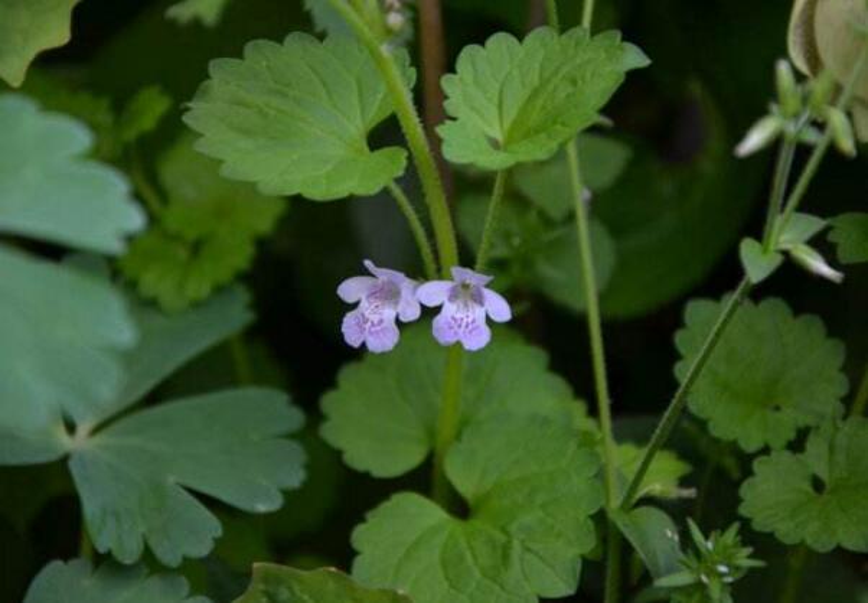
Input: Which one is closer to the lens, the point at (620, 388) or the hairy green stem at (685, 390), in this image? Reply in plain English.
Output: In this photo, of the point at (620, 388) and the hairy green stem at (685, 390), the one closer to the camera is the hairy green stem at (685, 390).
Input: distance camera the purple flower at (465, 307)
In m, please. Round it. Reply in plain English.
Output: From the viewpoint of this photo, the purple flower at (465, 307) is 0.29 metres away.
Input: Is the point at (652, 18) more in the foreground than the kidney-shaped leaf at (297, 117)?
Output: No.
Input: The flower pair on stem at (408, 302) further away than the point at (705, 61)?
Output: No.
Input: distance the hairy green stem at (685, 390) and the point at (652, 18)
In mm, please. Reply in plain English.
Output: Straight-line distance, the hairy green stem at (685, 390) to the point at (652, 18): 130 millimetres.
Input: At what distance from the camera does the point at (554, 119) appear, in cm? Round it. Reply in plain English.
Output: The range from the camera to the point at (554, 119) is 28 centimetres.
